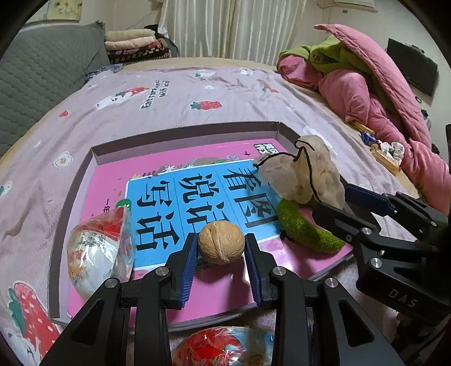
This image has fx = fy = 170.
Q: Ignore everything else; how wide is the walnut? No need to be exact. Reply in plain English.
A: My estimate is 30 mm.
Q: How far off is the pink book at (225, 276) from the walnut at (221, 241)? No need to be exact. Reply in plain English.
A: Around 39 mm, point to point.
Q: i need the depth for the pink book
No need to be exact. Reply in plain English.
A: Looks like 123 mm.
